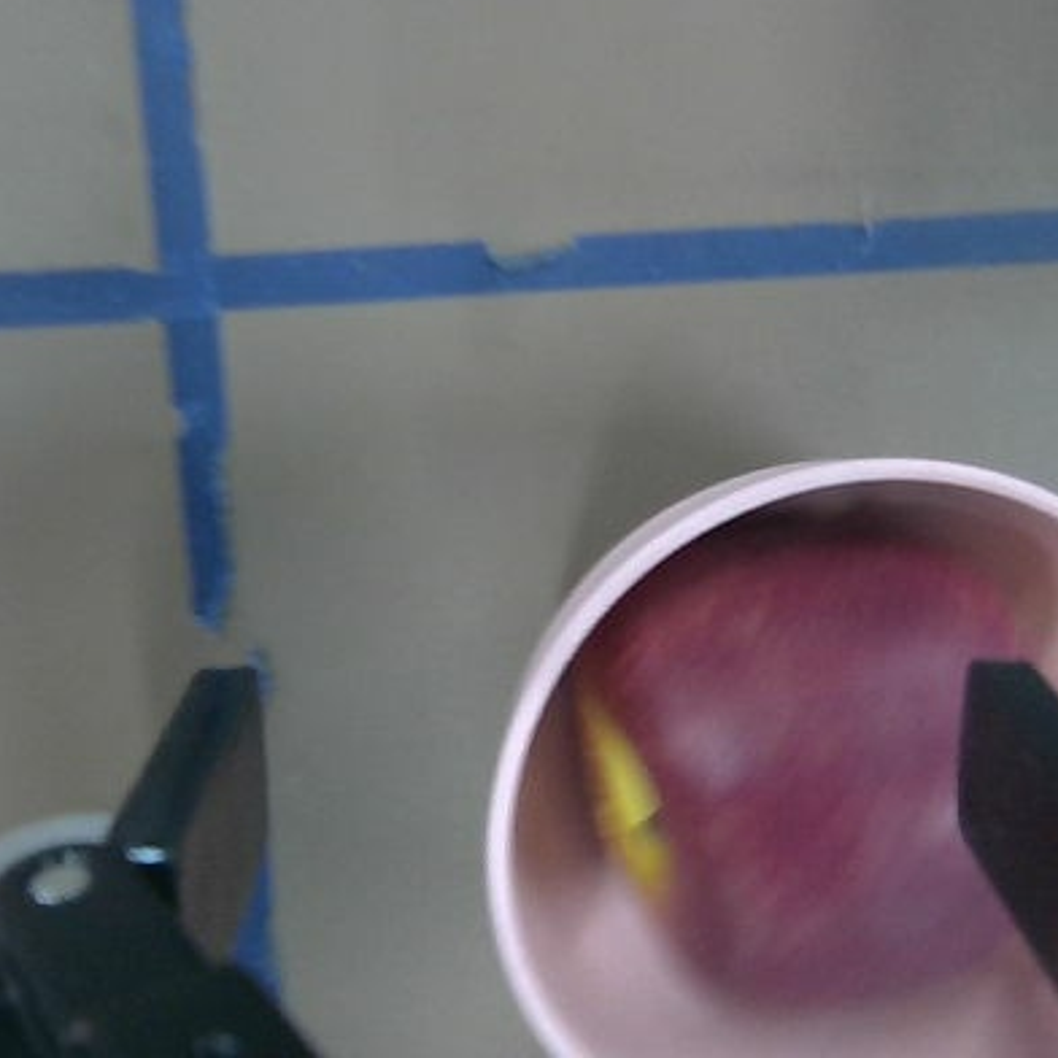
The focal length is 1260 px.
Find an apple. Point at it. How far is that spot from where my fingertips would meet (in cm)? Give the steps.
Where the fingertips would meet: at (609, 712), depth ≈ 15.9 cm
Apple: at (770, 694), depth ≈ 19.2 cm
Forward = object depth - fingertip depth = 19.2 - 15.9 = 3.3 cm
Right of the fingertips ≈ 2.7 cm
Down from the fingertips ≈ 0.5 cm
Straight-line distance = sqrt(forward^2 + right^2 + down^2) = sqrt(3.3^2 + 2.7^2 + 0.5^2) = 4.3 cm
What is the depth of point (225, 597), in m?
0.233
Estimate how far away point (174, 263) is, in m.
0.222
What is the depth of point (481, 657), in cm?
24.0
